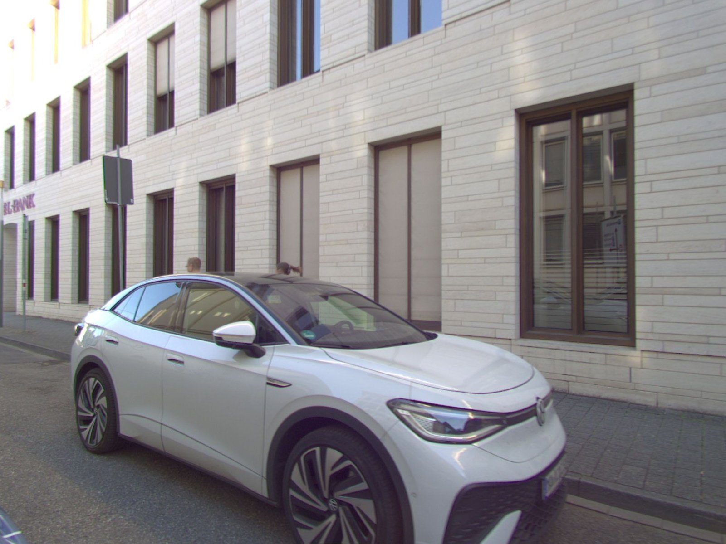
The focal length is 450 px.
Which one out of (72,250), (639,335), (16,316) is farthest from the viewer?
(16,316)

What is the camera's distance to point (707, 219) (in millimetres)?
5008

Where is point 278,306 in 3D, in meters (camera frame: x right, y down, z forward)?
(-0.56, 0.22, 2.98)

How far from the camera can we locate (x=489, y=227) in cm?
635

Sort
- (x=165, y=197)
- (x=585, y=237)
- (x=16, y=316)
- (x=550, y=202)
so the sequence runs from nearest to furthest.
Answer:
(x=585, y=237) → (x=550, y=202) → (x=165, y=197) → (x=16, y=316)

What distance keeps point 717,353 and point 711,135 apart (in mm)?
2216

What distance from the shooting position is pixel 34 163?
1755 centimetres

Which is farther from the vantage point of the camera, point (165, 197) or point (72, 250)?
point (72, 250)

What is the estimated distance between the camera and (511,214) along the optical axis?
20.3 feet

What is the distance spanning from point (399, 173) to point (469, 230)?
166 cm

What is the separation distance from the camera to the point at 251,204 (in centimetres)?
920

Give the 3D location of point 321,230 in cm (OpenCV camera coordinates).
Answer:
(-78, -77, 844)

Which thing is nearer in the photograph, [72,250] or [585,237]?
[585,237]

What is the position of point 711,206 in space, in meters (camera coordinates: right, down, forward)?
(3.66, -0.68, 5.02)

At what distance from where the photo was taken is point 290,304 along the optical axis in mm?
2977

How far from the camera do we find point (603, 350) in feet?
18.1

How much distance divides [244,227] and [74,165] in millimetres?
9200

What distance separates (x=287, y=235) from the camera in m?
8.92

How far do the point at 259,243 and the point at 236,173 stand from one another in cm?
164

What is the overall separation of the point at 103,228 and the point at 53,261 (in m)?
4.70

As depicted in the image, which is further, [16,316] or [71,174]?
[16,316]

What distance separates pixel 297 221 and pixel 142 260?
5533 millimetres

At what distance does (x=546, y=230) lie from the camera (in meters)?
6.46
